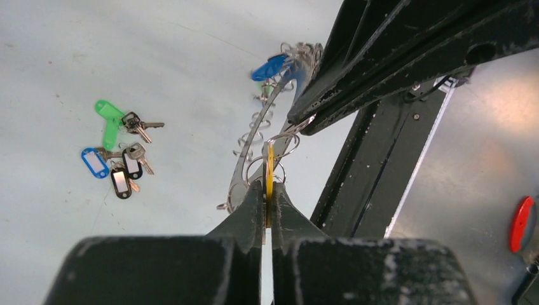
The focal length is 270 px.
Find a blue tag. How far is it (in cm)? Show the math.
Location: (96, 164)
Edges: (85, 148), (104, 177)
Apparent size = √((104 - 85)² + (177 - 148)²) = 35 px
Real size ≈ 4.9 cm
Depth = focal length × real size / apparent size = 270 × 4.9 / 35 = 37.8 cm
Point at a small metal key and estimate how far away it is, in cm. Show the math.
Location: (131, 121)
Edges: (126, 114), (147, 142)
Apparent size = √((147 - 126)² + (142 - 114)²) = 35 px
Real size ≈ 5.1 cm
Depth = focal length × real size / apparent size = 270 × 5.1 / 35 = 39.3 cm
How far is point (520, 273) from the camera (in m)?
0.568
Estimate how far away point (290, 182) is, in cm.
46.4
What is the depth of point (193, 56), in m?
0.423
